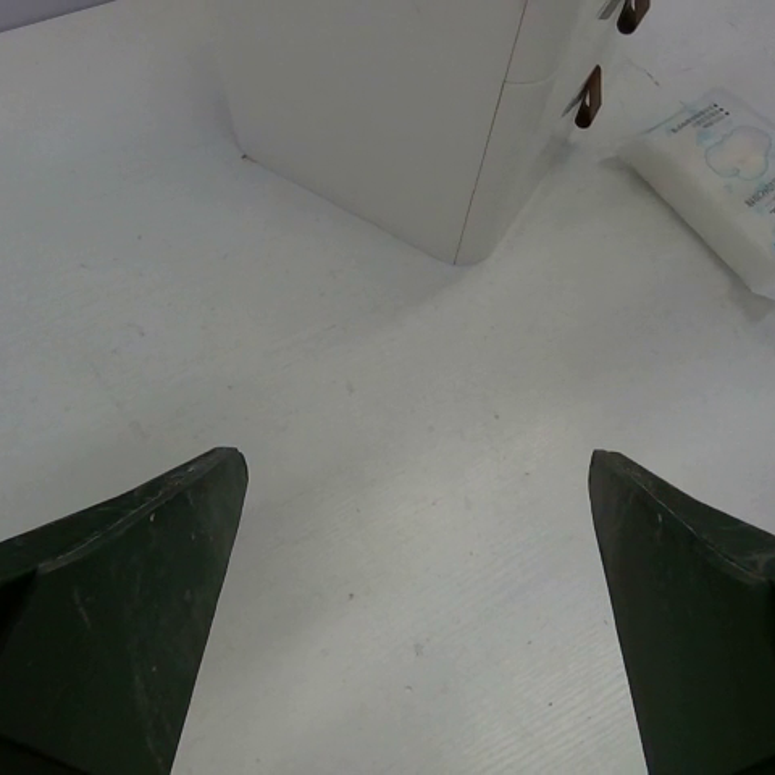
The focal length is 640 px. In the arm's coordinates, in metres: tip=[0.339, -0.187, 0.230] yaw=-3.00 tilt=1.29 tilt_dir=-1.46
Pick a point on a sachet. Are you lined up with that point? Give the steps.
Sachet: at (748, 180)
Where the gripper would land if lowered vertically: (378, 577)
Gap right in the image ≈ 0.233 m
Gap up in the image ≈ 0.255 m
Image right, in the arm's axes = (cos(yaw), sin(yaw)) = (cos(-3.00), sin(-3.00)) = (-0.990, -0.141)
Image up, in the arm's axes = (-sin(yaw), cos(yaw)) = (0.141, -0.990)
Move = gap right · image right + gap up · image up = 0.233 · (-0.990, -0.141) + 0.255 · (0.141, -0.990) = (-0.195, -0.285) m
Goal = tip + move = (0.339, -0.187) + (-0.195, -0.285) = (0.144, -0.472) m
Distance to move = √((-0.195)² + (-0.285)²) = 0.345 m
Lined up (within 0.02 m)? 0.345 ≥ 0.02, so no
